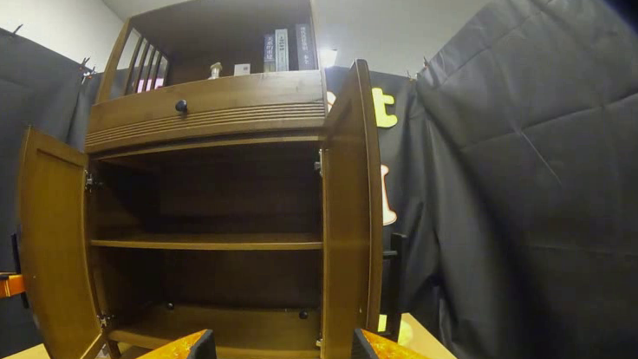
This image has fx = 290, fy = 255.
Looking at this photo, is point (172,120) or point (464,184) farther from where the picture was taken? point (464,184)
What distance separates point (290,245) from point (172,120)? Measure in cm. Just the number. 37.9
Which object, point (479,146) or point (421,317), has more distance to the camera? point (421,317)
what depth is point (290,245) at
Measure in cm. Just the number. 51.0
